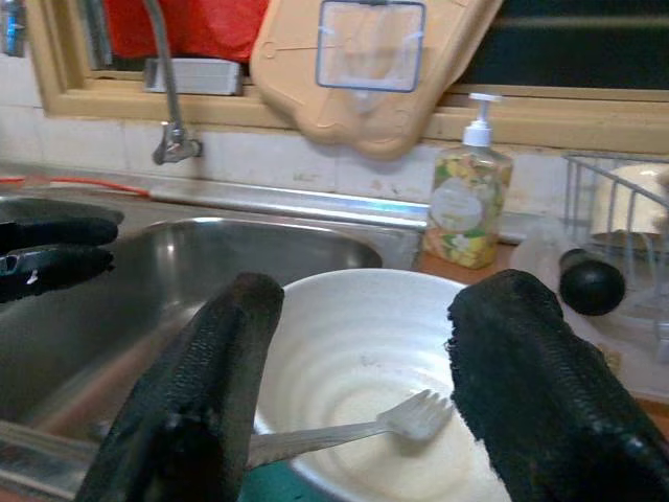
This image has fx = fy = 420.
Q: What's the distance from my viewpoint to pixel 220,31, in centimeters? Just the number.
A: 62.1
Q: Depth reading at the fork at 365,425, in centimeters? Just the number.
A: 21.4
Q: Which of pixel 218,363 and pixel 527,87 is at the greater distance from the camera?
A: pixel 527,87
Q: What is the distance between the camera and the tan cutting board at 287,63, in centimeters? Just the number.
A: 56.8
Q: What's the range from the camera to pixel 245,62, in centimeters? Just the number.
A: 63.4
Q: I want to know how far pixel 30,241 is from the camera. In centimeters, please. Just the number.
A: 26.8
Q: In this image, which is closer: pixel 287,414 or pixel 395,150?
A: pixel 287,414
